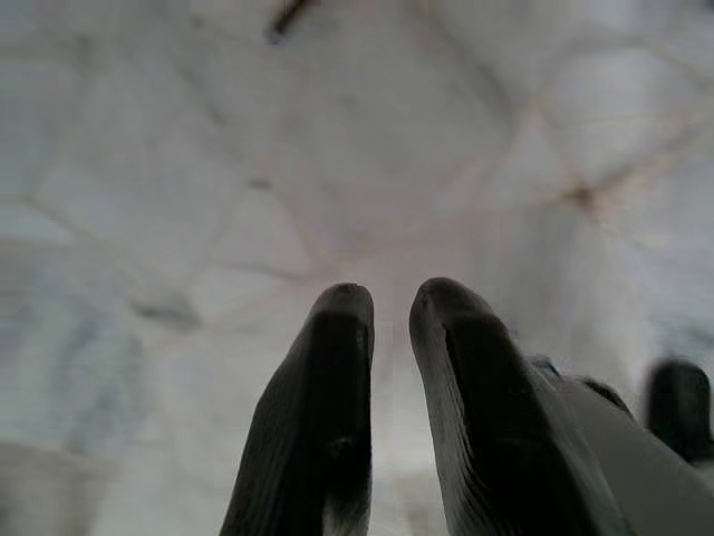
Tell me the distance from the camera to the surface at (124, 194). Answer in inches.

32.2 inches

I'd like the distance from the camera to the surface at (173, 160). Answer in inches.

31.9 inches

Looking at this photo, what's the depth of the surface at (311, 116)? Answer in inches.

30.5 inches

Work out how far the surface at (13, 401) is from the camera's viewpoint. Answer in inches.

32.5 inches

